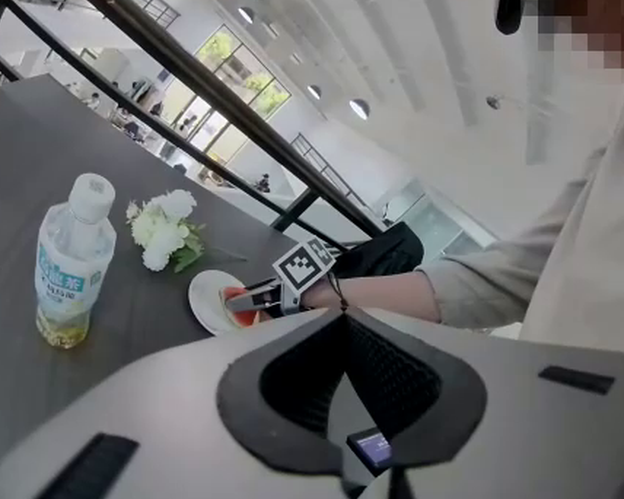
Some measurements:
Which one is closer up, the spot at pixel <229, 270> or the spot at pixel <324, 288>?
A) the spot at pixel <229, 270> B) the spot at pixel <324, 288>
B)
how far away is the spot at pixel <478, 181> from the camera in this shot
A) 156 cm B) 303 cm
B)
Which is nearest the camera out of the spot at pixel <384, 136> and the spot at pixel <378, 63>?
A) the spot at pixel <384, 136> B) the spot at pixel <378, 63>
B)
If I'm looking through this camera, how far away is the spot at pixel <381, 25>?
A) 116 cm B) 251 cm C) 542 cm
B)
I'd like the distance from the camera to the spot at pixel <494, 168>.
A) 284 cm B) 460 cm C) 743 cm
A)
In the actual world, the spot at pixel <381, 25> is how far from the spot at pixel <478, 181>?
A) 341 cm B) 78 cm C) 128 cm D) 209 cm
A)
